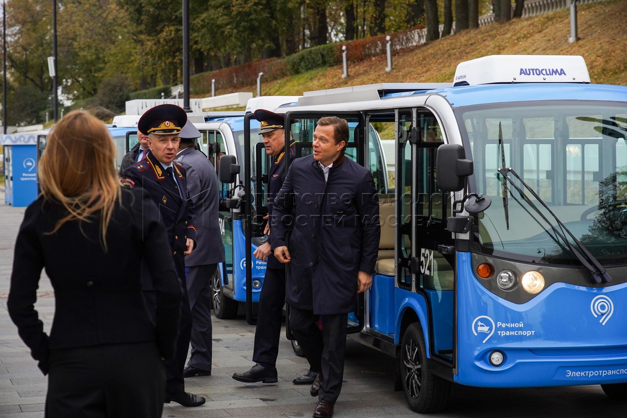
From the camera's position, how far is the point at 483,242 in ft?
17.4

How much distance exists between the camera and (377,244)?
5.90 meters

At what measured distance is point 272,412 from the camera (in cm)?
588

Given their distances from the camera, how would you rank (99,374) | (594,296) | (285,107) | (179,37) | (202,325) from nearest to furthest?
(99,374) → (594,296) → (202,325) → (285,107) → (179,37)

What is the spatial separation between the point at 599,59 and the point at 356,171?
650 inches

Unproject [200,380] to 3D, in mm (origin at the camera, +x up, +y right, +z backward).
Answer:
(-1411, -925, -6809)

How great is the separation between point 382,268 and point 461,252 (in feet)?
4.60

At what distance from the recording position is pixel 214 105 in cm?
4025

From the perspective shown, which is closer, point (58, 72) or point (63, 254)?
point (63, 254)

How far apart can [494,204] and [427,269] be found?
2.43ft

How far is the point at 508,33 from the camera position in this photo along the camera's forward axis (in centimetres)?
2869

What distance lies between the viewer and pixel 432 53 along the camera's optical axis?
31484 millimetres

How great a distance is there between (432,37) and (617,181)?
29.8 meters

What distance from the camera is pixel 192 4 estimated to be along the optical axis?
4525cm

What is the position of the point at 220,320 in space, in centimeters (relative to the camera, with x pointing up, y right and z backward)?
(-134, -112, -999)

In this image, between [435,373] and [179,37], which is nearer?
[435,373]

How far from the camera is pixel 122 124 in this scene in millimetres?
16500

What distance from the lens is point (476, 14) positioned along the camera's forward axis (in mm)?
32750

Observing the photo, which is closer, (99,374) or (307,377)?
(99,374)

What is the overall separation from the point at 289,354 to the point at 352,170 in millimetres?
2723

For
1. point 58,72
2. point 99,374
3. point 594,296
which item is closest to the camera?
point 99,374

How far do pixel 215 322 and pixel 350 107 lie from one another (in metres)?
3.92

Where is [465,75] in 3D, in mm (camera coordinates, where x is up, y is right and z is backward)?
(1034, 1177, -6438)
